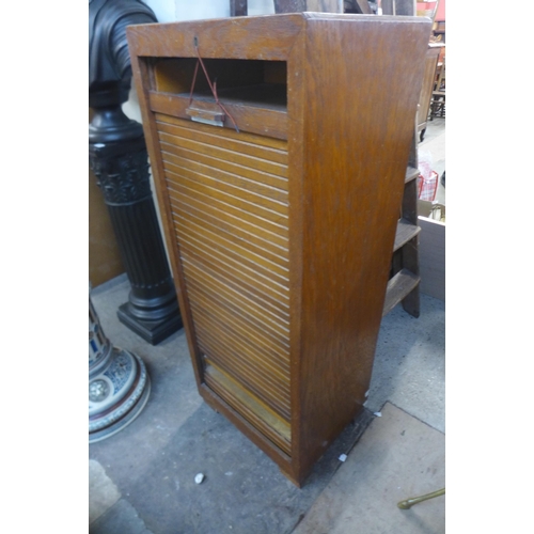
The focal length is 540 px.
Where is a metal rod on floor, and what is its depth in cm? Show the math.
Position in the image: (420, 499)
Endpoints: (398, 506), (444, 490)
Span in the image = √((444 − 398)² + (506 − 490)²) = 49 px
Physical span ≈ 14.6 cm
Depth = focal length × physical span ÷ span in the image = 540 × 14.6 ÷ 49 = 160.9 cm
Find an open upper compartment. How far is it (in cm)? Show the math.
Position in the image: (224, 80)
Endpoints: (154, 74), (286, 87)
Span in the image = √((286 − 154)² + (87 − 74)²) = 133 px
Physical span ≈ 35.0 cm
Depth = focal length × physical span ÷ span in the image = 540 × 35.0 ÷ 133 = 142.1 cm
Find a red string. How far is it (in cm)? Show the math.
Position in the image: (210, 87)
Endpoints: (194, 45), (237, 132)
Span in the image = √((237 − 194)² + (132 − 45)²) = 97 px
Physical span ≈ 21.3 cm
Depth = focal length × physical span ÷ span in the image = 540 × 21.3 ÷ 97 = 118.6 cm
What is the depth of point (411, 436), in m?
1.88
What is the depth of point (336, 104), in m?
1.10
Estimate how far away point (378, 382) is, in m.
2.11
